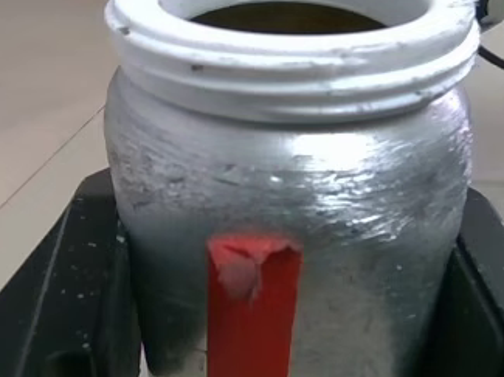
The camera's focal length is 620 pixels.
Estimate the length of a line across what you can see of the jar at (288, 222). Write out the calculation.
True span ≈ 3.8 cm
Edges: (121, 220), (457, 225)
Span in the image = √((457 − 121)² + (225 − 220)²) = 336 px
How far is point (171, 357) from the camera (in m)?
0.077
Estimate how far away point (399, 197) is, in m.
0.061
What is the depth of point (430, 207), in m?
0.064
